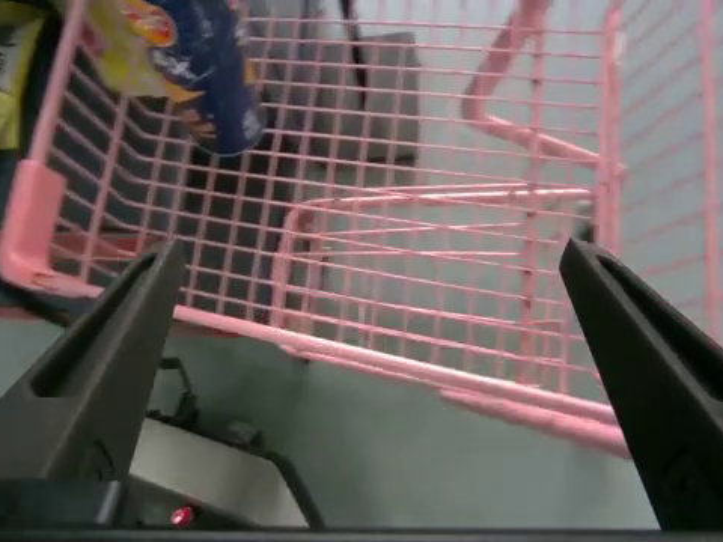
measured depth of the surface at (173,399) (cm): 99
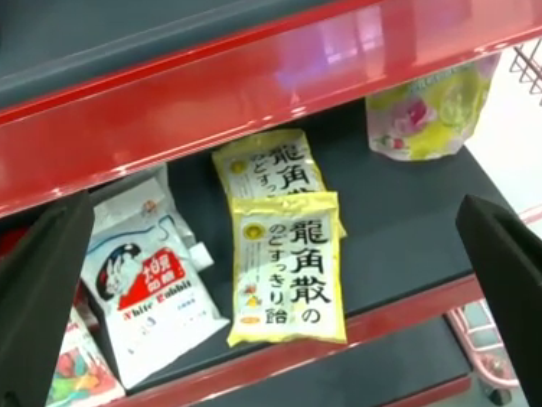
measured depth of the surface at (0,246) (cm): 63
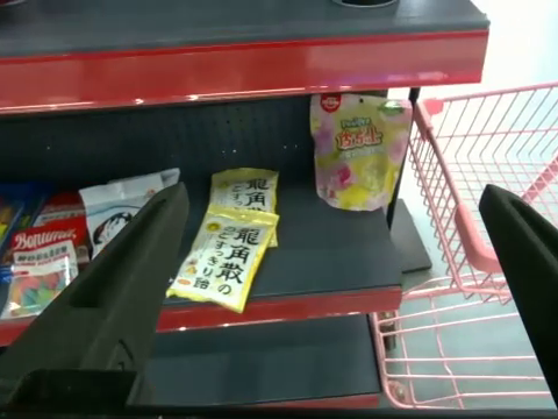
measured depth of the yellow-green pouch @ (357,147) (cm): 66
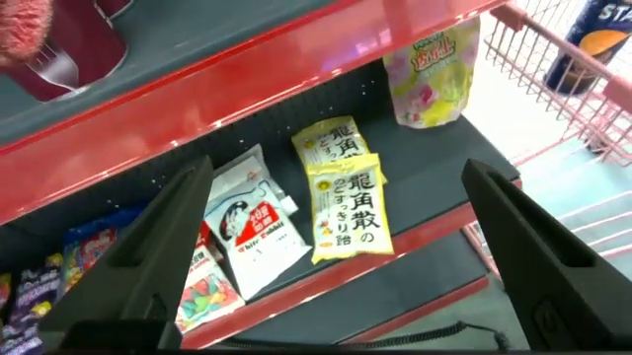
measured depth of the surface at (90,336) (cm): 6
